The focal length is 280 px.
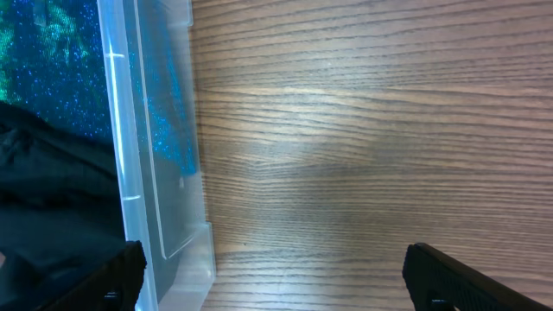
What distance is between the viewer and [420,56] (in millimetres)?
249

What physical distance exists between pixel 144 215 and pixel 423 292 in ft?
0.496

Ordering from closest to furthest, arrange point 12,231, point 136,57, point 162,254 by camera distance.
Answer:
point 136,57 → point 162,254 → point 12,231

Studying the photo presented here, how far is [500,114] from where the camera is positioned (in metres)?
0.242

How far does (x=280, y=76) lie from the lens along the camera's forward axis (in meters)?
0.272

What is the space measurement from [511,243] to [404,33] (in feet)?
0.700

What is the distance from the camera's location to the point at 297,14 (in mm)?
263

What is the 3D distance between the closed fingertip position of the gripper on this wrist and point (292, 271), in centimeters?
21.7

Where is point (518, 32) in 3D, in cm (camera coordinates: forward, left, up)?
(23.4, -20.5, 10.2)

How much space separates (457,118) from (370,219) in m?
0.121

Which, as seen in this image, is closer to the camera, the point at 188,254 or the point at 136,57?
the point at 136,57

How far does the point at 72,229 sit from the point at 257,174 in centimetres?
17.3

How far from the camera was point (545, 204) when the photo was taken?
244 millimetres

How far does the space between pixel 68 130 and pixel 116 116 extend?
0.142 m

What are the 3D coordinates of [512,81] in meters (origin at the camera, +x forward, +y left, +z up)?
(0.238, -0.205, 0.062)

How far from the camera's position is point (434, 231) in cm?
26.3

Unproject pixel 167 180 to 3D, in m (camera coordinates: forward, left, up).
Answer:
(0.215, 0.082, -0.021)

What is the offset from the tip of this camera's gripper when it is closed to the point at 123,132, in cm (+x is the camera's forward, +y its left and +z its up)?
(6.5, 8.6, 4.7)

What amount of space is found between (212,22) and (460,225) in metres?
0.307

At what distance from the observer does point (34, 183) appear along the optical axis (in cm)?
24.3

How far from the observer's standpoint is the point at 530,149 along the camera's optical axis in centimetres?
24.1

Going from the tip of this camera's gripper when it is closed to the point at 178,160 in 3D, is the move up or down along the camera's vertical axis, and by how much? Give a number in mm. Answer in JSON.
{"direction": "up", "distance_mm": 30}

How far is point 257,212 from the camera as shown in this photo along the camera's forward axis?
29.2cm

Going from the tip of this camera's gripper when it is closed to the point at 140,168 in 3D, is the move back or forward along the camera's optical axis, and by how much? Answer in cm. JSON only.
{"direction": "forward", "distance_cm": 7.3}

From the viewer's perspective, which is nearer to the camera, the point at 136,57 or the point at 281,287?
the point at 136,57

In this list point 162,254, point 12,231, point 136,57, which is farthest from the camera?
point 12,231

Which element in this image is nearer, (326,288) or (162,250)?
(162,250)
